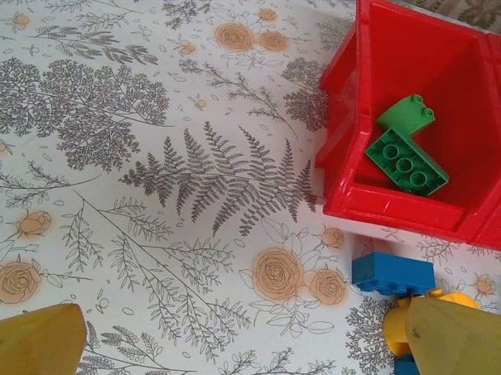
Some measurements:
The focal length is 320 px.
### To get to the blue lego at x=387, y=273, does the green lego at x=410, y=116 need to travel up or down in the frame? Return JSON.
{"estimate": "down"}

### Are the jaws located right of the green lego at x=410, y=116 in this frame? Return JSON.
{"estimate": false}

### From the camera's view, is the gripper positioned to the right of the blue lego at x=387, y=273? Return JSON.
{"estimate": false}

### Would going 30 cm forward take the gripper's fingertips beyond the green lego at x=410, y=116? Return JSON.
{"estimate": true}

